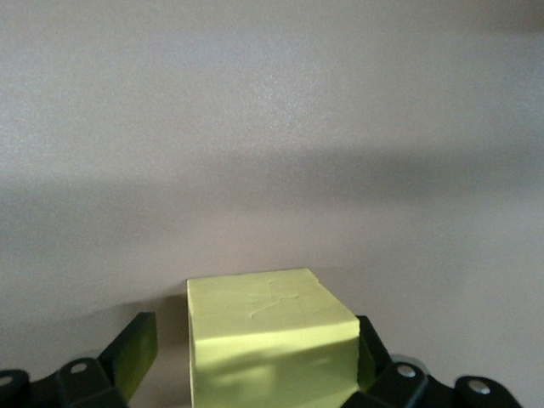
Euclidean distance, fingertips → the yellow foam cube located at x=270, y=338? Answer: 0.05 metres
